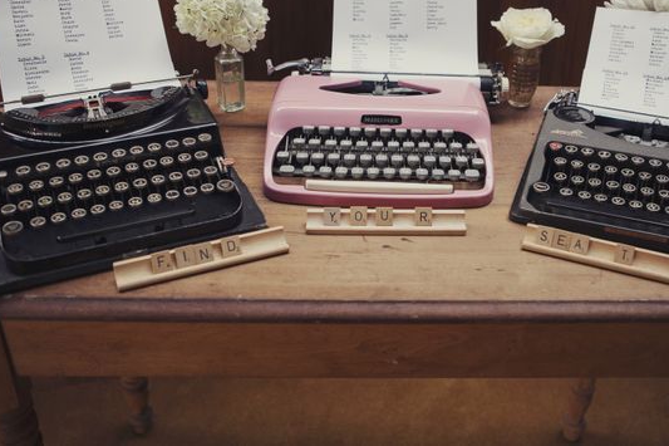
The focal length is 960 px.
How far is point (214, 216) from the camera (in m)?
1.108
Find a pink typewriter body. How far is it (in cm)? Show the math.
Location: (354, 112)
Opposite edges: (269, 132), (490, 137)
Span in the image = sqrt((490 - 269)^2 + (137 - 132)^2) = 221 px
Actual span ≈ 29.0 cm
Distance = focal length * actual span / span in the image = 960 * 29.0 / 221 = 126.0 cm
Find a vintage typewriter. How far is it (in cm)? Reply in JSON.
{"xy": [101, 180], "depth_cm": 113.7}
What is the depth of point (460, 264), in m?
1.094
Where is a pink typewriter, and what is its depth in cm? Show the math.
Location: (380, 137)
Opposite edges: (267, 140), (491, 140)
Span in the image = 491 - 267 = 224 px
Actual span ≈ 29.2 cm
Distance = focal length * actual span / span in the image = 960 * 29.2 / 224 = 125.1 cm
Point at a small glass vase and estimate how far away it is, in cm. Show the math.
Location: (230, 79)
Opposite edges: (226, 44), (234, 112)
Span in the image = sqrt((234 - 226)^2 + (112 - 44)^2) = 68 px
Actual span ≈ 9.9 cm
Distance = focal length * actual span / span in the image = 960 * 9.9 / 68 = 139.8 cm
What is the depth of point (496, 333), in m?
1.088
